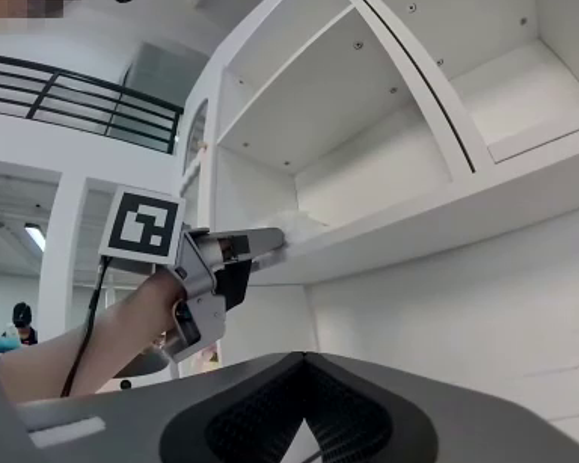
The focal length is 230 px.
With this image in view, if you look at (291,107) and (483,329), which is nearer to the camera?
(483,329)

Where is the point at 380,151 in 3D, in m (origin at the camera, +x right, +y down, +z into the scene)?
(0.199, -0.177, 0.463)

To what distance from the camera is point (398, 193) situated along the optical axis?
0.42m

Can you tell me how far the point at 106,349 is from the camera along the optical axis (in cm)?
18.1

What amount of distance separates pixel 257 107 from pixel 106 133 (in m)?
2.81

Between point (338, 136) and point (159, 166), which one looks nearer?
point (338, 136)

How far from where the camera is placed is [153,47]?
8.328 ft

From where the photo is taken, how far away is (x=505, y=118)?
0.893ft

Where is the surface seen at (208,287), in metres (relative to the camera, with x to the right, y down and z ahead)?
(-0.076, 0.052, 0.207)

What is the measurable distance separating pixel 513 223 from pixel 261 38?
73.1cm

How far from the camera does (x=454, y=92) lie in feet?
0.48

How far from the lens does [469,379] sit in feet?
0.87

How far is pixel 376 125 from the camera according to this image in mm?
479

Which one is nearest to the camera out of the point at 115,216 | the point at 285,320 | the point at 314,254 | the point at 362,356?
the point at 115,216

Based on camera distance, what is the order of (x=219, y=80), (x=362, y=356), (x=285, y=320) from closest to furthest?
(x=362, y=356) → (x=285, y=320) → (x=219, y=80)

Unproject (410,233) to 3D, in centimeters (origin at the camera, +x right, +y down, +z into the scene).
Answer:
(12.1, 0.1, 21.0)

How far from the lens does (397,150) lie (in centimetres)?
43.4

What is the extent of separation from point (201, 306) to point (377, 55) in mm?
460

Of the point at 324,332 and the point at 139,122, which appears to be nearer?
the point at 324,332

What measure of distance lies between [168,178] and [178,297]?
233.6cm

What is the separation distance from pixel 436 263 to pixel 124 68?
4016 mm

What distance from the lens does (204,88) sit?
1.95m
